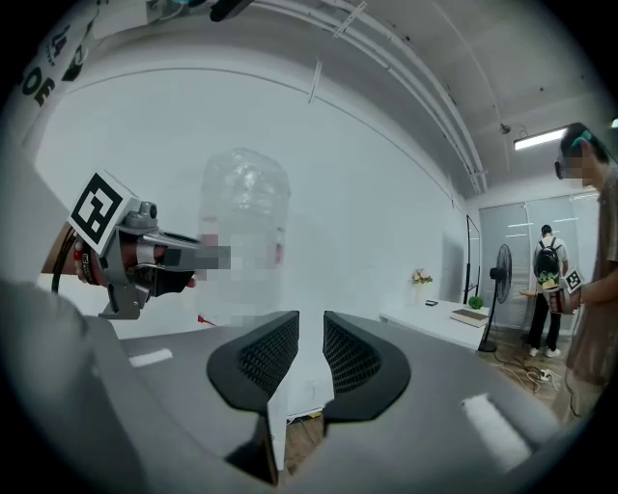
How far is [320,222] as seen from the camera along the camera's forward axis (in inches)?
27.69

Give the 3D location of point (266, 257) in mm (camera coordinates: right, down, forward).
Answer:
(-100, 40, 346)

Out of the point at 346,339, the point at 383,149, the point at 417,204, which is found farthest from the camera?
the point at 417,204

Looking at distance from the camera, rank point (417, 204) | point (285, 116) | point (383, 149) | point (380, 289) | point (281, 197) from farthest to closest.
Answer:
point (417, 204)
point (383, 149)
point (380, 289)
point (285, 116)
point (281, 197)

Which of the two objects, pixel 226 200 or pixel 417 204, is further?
pixel 417 204

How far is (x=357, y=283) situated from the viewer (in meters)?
0.778

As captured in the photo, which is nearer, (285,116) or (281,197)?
(281,197)

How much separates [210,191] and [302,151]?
1.790ft

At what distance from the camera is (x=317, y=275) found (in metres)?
0.680

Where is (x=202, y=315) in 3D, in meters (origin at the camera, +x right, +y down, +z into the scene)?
(-0.278, 0.198, 0.315)

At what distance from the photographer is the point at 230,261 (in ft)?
0.998

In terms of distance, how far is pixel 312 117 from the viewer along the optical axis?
0.732 m

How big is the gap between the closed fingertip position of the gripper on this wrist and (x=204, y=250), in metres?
0.139

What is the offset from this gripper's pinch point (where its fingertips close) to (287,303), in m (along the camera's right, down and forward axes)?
(-0.080, 0.224, 0.506)

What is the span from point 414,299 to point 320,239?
3.375 feet

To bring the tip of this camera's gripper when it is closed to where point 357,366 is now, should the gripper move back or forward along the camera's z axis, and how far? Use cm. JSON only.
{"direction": "back", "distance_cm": 3.9}

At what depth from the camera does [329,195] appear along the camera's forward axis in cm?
73.6

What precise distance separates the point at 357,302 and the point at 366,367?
2.648 ft

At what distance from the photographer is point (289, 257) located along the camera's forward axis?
629 mm

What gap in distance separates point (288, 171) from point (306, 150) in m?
0.175

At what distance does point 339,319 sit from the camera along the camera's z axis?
0.096 meters

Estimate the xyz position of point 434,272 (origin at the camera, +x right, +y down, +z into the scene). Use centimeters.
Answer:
(132.4, 33.2, 122.6)

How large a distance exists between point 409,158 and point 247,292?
1.723 metres

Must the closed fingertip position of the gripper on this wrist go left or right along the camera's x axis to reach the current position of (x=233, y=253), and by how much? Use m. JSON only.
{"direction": "left", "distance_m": 0.160}

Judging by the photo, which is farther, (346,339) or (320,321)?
(320,321)

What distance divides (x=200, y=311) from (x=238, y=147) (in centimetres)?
65.8

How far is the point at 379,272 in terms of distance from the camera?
2.813 feet
